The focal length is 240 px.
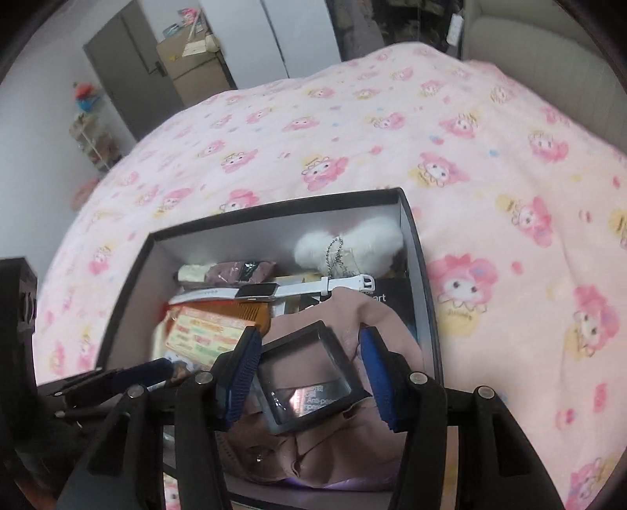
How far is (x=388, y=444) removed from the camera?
0.129 meters

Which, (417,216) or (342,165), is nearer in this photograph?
(417,216)

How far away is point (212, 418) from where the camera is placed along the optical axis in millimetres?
62

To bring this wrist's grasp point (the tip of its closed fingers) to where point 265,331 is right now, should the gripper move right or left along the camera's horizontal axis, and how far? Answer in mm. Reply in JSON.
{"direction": "left", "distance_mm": 41}

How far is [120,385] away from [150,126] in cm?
290.2

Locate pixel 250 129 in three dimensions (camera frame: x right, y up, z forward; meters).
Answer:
(-0.156, 0.368, 0.550)

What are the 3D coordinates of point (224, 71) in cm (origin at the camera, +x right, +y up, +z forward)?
(-63.0, 145.3, 125.4)

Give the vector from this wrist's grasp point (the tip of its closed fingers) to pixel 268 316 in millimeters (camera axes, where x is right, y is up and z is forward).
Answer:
(-40, -7, 90)

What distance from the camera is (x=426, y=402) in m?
0.062

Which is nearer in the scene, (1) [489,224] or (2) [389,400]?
(2) [389,400]

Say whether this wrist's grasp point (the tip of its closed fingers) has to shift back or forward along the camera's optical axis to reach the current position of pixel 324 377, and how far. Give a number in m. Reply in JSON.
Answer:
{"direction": "forward", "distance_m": 0.033}

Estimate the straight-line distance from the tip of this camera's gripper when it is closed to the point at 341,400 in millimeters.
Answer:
61

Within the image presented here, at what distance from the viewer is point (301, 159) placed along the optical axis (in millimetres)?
412

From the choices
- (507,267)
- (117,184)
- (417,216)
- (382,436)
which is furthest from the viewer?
(117,184)

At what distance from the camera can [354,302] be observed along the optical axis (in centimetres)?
19.2

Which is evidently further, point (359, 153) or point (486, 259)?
point (359, 153)

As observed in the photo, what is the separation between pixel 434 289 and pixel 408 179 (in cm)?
17.7

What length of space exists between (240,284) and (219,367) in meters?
0.184

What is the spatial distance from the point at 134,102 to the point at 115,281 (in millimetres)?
2630

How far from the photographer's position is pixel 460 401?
6.5cm

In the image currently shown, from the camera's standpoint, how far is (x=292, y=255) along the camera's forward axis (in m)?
0.263

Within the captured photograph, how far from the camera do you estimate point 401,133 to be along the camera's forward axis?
38.2cm

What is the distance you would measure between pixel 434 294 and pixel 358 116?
443 mm

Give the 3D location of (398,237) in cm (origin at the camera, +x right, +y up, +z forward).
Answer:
(7.7, 2.8, 20.1)

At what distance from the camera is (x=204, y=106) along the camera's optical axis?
78.1 cm

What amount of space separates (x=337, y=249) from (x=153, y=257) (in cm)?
23.1

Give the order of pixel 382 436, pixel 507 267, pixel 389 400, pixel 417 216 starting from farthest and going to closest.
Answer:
pixel 417 216
pixel 507 267
pixel 382 436
pixel 389 400
